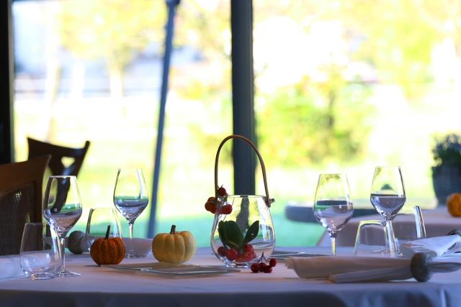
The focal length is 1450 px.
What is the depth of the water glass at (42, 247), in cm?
296.9
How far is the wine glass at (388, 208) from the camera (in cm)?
327.8
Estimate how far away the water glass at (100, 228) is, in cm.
333.7
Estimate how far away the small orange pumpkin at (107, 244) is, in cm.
320.1
